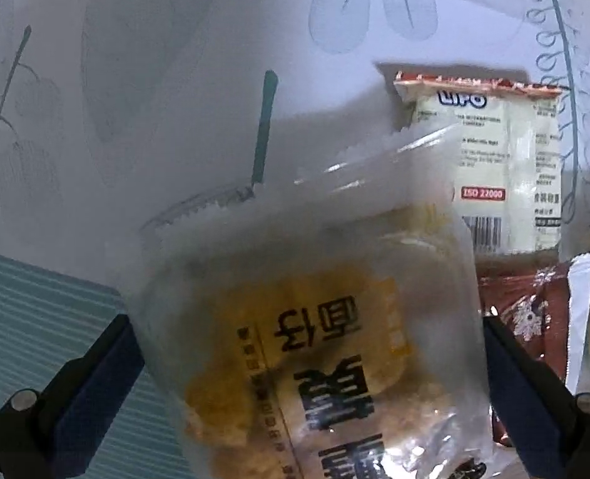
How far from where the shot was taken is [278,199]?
3.66 inches

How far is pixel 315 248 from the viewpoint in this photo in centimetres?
9.1

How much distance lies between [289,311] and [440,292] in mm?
37

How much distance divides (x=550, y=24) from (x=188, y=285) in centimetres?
17.6

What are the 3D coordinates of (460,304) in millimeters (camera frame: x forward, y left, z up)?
(91, -42, -17)

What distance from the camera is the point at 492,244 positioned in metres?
0.107

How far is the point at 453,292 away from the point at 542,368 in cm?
3.2

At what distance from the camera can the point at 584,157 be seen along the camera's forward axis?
0.398 ft

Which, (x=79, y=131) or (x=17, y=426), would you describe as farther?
(x=79, y=131)

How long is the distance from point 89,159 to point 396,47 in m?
0.114

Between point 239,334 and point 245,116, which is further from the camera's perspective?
point 245,116

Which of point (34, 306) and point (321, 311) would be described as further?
point (34, 306)

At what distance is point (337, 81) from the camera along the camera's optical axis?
119mm

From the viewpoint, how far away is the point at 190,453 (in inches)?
3.62

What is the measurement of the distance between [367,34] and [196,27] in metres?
0.061

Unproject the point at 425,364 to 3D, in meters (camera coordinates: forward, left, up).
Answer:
(0.088, -0.032, -0.031)

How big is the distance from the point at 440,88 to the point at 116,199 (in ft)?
0.364

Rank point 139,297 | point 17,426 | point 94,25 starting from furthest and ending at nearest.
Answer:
point 94,25
point 139,297
point 17,426

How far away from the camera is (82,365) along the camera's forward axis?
8.2 cm

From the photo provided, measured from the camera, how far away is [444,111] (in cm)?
10.8

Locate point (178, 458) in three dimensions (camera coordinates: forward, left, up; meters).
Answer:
(0.118, 0.042, -0.080)

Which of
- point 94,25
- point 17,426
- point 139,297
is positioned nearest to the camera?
point 17,426

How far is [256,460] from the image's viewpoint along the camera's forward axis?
0.291 feet
